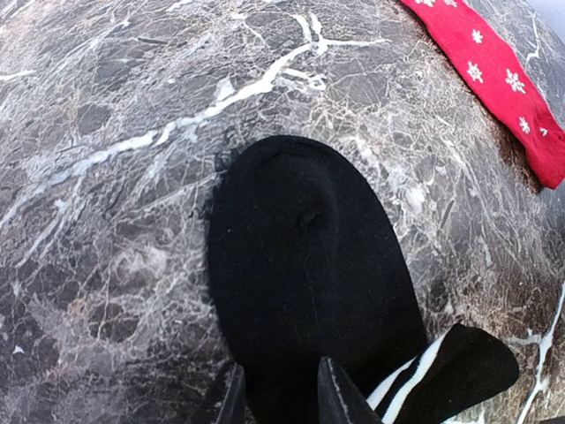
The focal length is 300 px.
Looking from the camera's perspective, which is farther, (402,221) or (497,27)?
(497,27)

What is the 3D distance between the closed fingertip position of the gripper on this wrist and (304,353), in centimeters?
1.1

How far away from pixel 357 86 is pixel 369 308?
102 millimetres

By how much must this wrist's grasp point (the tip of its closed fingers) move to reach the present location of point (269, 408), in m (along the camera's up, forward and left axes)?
(-0.016, 0.001, 0.004)

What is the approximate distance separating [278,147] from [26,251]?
11.2 centimetres

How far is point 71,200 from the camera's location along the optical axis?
0.101 meters

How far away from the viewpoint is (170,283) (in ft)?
0.329

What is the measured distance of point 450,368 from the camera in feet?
0.353

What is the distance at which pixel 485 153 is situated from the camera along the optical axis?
14.1cm

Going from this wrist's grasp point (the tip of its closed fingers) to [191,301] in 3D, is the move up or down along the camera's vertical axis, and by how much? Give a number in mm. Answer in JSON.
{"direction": "up", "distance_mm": 23}

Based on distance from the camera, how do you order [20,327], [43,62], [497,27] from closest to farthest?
[20,327], [43,62], [497,27]

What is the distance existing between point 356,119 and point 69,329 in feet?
0.484

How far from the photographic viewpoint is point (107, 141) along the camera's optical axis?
0.109 meters

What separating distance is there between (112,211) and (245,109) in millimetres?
67

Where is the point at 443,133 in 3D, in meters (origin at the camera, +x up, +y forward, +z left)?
(0.041, 0.138, -0.088)

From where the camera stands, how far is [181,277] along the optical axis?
10.2cm

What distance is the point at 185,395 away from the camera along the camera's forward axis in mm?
91

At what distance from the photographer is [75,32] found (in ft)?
0.393

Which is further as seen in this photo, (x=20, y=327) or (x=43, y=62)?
(x=43, y=62)

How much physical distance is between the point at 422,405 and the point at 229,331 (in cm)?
9.0

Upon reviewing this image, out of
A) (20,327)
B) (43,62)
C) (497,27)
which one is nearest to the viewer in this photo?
(20,327)

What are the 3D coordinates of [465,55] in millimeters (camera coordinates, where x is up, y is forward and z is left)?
(103, 152, -125)

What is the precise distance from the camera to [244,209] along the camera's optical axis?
4.29 inches

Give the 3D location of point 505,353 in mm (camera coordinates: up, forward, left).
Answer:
(-72, 112, -118)

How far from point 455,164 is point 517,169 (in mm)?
60

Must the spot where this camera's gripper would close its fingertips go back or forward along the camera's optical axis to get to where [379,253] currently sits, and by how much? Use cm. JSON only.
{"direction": "forward", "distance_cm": 2.1}

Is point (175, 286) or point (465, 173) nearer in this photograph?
point (175, 286)
